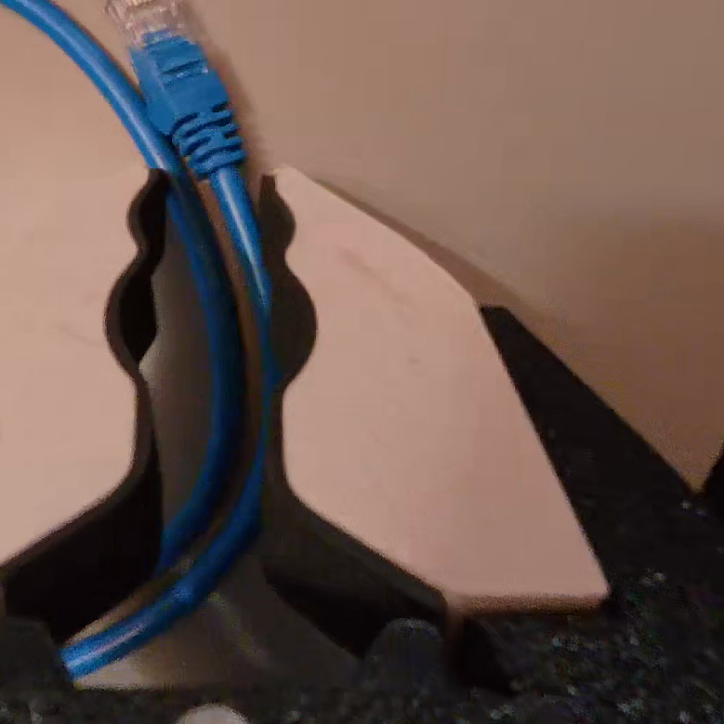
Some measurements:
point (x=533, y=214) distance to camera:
14.8 cm
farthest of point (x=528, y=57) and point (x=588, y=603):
Point (x=528, y=57)
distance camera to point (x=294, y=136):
14.3 cm
